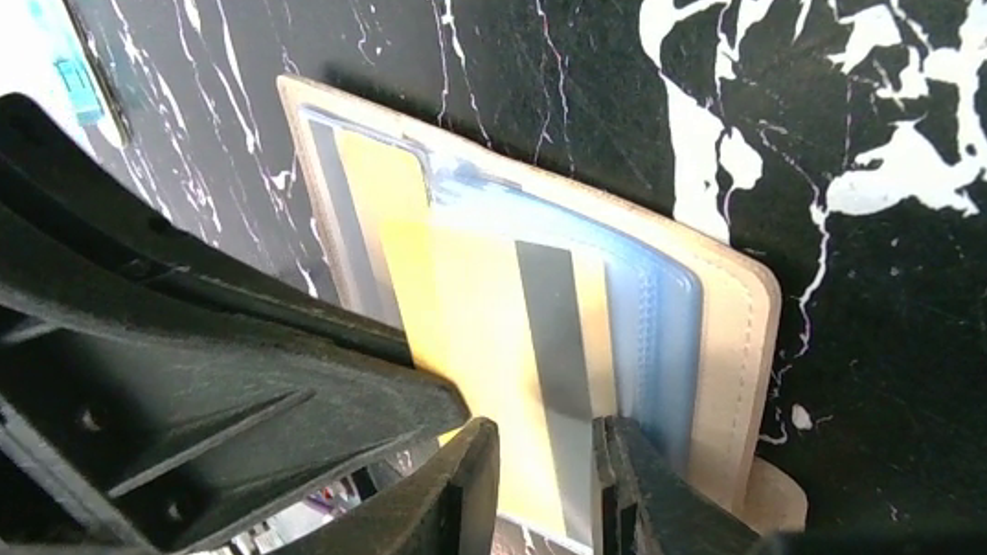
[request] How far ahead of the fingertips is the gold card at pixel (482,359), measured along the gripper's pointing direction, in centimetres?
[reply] 2.1 centimetres
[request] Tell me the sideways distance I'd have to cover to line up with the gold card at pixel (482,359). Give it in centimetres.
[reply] 1.5 centimetres to the left
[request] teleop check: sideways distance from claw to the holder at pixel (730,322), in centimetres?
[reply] 3.1 centimetres to the right
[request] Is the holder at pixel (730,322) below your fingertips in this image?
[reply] no
